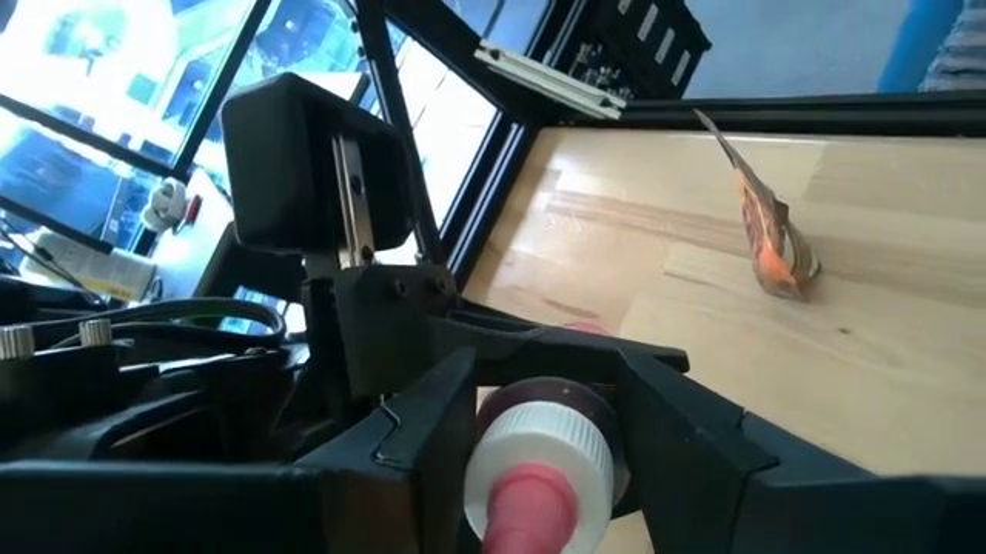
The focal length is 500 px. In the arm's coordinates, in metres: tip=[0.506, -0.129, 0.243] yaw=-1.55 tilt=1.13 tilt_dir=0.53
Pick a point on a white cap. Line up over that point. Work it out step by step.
White cap: pixel (496, 447)
Where the gripper would land: (556, 373)
Gap right in the image ≈ 0.005 m (as if seen from straight overhead; perspective puts the point's pixel left of the landing spot)
Gap up in the image ≈ -0.021 m
Image right, in the arm's axes = (cos(yaw), sin(yaw)) = (cos(-1.55), sin(-1.55)) = (0.021, -1.000)
Image up, in the arm's axes = (-sin(yaw), cos(yaw)) = (1.000, 0.021)
Move = gap right × image right + gap up × image up = 0.005 × (0.021, -1.000) + (-0.021) × (1.000, 0.021) = (-0.021, -0.005) m
Goal = tip + move = (0.506, -0.129) + (-0.021, -0.005) = (0.485, -0.134) m
Length of the move = √((-0.021)² + (-0.005)²) = 0.022 m
Lined up before the move (within 0.02 m)? 0.022 ≥ 0.02, so no
